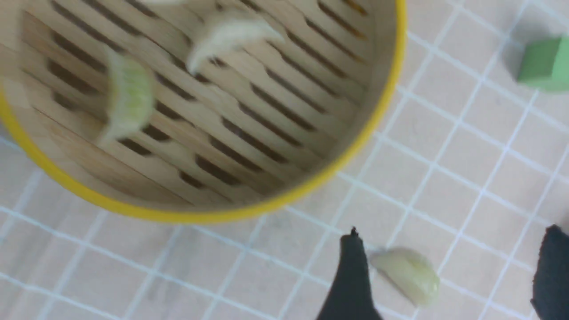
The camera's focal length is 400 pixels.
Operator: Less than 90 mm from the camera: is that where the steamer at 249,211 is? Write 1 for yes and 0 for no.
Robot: 0
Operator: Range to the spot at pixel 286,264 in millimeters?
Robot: 289 mm
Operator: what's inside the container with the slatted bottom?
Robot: a couple of pale green and whitish pieces
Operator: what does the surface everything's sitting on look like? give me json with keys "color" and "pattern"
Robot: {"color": "pale grey-white", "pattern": "grid of squares"}
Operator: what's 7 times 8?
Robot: 56
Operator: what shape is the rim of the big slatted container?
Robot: round
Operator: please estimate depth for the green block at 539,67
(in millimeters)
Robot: 306 mm
